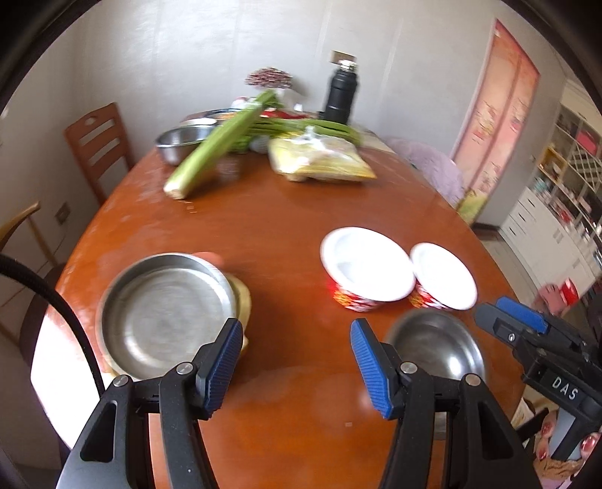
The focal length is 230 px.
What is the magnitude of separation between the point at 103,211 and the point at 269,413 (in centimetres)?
43.7

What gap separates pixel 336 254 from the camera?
0.27m

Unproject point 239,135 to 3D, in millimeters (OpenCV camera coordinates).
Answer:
(-125, -268, 422)

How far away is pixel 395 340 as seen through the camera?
0.19 metres

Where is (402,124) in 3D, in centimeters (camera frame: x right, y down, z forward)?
(62.6, -83.4, 110.8)

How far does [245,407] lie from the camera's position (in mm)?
172

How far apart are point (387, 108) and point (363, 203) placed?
1031 millimetres

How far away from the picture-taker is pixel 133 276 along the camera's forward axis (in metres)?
0.20

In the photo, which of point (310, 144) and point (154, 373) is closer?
point (154, 373)

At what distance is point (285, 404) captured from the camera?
0.18 m

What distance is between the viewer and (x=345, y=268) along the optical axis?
0.29 metres

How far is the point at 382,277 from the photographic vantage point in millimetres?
284

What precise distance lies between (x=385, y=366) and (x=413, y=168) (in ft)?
2.58

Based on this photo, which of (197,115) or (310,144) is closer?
(310,144)

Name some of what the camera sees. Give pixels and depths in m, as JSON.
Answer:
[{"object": "steel plate", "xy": [166, 312], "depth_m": 0.195}, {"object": "bag", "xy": [320, 158], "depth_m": 0.420}, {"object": "yellow dish", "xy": [243, 301], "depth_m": 0.200}, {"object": "black flask", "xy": [341, 94], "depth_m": 0.598}]

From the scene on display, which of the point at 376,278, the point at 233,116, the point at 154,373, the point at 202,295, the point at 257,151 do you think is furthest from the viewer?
the point at 257,151

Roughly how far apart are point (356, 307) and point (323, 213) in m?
0.19

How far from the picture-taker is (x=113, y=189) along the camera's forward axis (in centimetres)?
98.5
